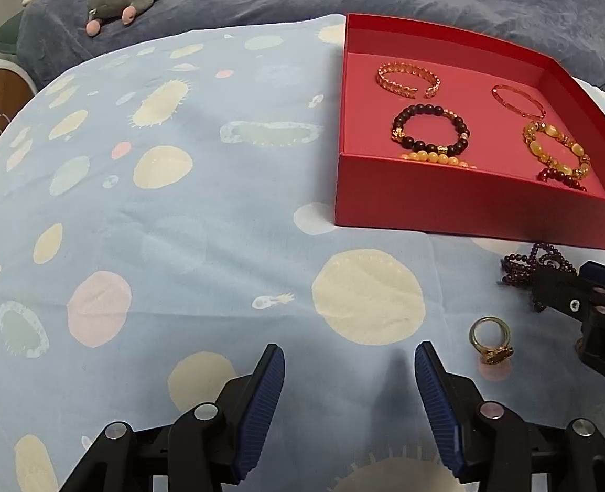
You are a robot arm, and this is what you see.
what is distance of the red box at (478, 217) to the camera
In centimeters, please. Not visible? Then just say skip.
15.0 cm.
